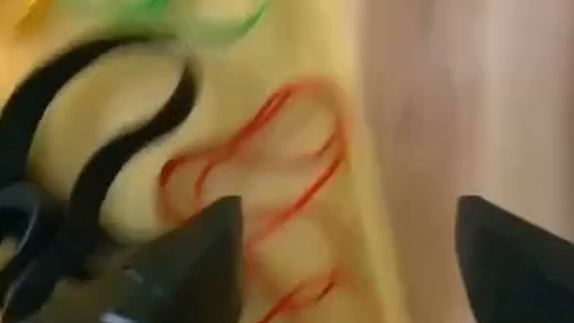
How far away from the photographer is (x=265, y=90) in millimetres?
203

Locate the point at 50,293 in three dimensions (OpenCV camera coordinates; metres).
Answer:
(-0.079, 0.044, 0.187)

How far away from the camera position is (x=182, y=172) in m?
0.206

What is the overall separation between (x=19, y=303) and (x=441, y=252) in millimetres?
141

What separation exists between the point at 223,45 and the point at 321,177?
0.064m

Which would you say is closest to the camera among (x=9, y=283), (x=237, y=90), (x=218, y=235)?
(x=218, y=235)

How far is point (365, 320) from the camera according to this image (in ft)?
0.617

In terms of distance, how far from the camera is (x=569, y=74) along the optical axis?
18.2 cm

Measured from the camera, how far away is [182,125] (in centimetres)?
20.7

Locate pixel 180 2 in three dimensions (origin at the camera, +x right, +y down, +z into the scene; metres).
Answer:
(-0.042, -0.063, 0.212)

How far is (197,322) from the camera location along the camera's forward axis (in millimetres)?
77

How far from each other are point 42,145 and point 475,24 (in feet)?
0.565

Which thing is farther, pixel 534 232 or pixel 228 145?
pixel 228 145

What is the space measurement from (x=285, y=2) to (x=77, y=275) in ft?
0.410

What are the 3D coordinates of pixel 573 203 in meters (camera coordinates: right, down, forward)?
(0.097, 0.014, 0.178)

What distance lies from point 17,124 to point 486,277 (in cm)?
17.9

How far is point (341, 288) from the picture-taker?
191 millimetres

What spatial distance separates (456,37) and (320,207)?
0.079 metres

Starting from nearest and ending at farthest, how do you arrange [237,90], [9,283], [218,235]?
[218,235] < [9,283] < [237,90]

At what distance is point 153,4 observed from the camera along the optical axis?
0.213 m

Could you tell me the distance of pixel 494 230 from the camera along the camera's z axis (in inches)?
3.46

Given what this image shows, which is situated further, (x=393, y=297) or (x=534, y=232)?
(x=393, y=297)

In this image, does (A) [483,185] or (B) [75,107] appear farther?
(B) [75,107]
